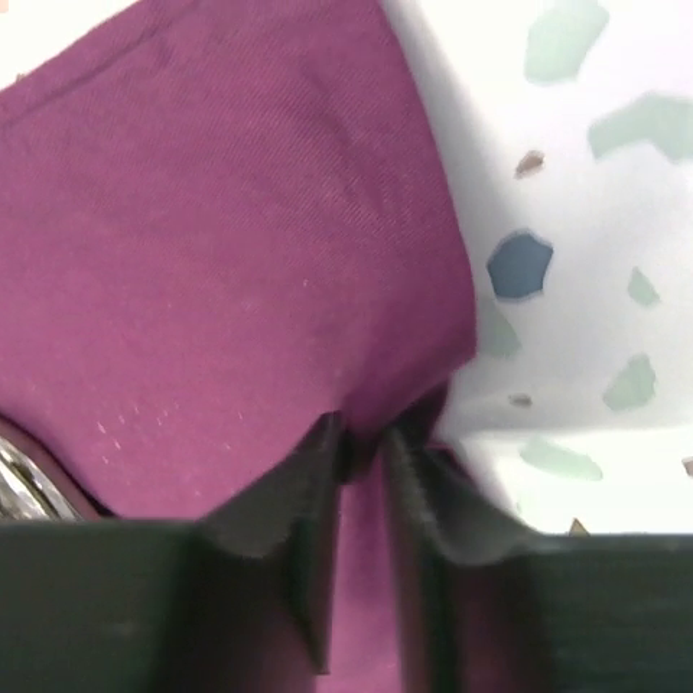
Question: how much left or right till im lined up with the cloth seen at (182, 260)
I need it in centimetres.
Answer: Left by 4.1 centimeters.

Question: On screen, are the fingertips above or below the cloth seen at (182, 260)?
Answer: Below.

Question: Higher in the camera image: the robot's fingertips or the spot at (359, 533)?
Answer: The robot's fingertips.

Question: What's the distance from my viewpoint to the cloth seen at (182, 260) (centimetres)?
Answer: 13.2 centimeters.

